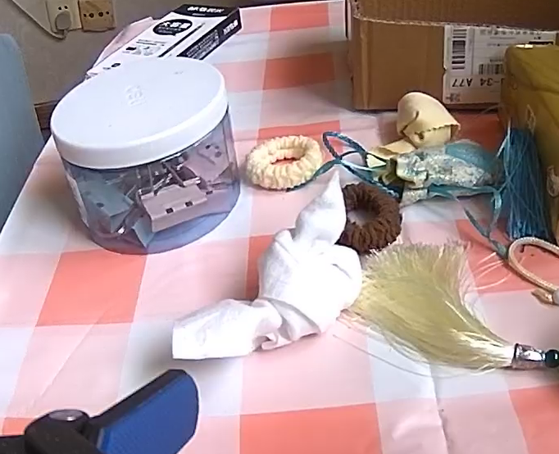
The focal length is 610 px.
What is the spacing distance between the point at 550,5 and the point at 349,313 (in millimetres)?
359

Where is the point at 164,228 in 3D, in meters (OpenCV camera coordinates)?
(-0.062, 0.001, 0.325)

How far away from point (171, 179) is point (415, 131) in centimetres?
14.9

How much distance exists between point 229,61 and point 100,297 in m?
0.27

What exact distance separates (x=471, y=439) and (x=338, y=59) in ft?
1.15

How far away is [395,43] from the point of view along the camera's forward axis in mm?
377

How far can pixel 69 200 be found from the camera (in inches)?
14.88

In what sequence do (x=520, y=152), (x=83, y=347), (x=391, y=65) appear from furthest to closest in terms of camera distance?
(x=391, y=65) > (x=520, y=152) > (x=83, y=347)

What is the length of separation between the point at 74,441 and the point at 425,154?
27.7 cm

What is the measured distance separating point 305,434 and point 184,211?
143 mm

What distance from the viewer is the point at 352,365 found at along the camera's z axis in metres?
0.26

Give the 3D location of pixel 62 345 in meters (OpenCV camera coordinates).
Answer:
(-0.109, 0.057, 0.286)

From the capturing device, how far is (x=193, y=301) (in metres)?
0.30

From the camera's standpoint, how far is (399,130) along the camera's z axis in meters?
0.38

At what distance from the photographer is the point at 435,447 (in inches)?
8.58

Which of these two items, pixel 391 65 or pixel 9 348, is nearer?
pixel 9 348

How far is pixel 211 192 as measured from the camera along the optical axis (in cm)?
33.4

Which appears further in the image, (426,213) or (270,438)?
(426,213)

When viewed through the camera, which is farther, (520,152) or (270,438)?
(520,152)

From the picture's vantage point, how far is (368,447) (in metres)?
0.22

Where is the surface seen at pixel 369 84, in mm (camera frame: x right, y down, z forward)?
(58, -95, 400)

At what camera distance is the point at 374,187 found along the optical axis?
32.8 cm

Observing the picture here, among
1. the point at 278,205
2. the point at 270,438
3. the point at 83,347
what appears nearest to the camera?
the point at 270,438
